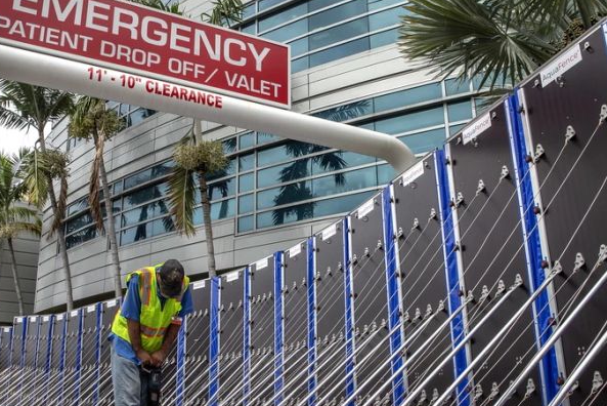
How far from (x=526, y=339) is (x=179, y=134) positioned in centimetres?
1685

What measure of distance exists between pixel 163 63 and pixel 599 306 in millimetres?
4908

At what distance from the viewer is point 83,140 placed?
84.2ft

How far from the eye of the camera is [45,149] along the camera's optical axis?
21913 millimetres

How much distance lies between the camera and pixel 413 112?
15.7 meters

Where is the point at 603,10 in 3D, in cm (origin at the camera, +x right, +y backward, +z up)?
(300, -649, 192)

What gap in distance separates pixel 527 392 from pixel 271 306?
434cm

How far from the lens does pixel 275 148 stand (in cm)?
1756

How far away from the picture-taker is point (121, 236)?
858 inches

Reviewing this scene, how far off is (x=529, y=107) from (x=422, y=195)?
145 cm

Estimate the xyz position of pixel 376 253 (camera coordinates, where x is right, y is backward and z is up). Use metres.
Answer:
(0.72, -6.28, -0.51)

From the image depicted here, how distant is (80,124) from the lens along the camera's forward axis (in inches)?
746

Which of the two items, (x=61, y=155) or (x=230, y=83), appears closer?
(x=230, y=83)

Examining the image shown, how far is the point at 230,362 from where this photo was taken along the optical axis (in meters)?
8.73

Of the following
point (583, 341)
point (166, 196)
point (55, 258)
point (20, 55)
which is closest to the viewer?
point (583, 341)

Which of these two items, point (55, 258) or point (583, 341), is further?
point (55, 258)

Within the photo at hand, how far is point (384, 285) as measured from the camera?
6.06 m

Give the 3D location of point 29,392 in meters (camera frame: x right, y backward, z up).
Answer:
(-6.22, -13.81, -4.28)

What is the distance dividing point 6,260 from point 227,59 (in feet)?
103

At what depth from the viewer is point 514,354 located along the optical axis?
14.3 ft

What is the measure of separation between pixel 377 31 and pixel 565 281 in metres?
13.8

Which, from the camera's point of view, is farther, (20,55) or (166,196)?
(166,196)

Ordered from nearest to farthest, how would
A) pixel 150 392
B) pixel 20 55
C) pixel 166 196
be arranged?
pixel 150 392
pixel 20 55
pixel 166 196
